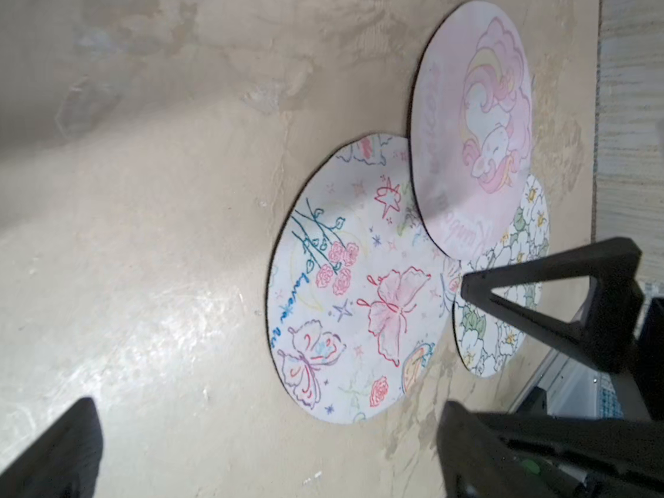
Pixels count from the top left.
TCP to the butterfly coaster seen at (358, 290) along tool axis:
12.6 cm
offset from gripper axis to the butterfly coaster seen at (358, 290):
right 4.4 cm, then down 6.4 cm
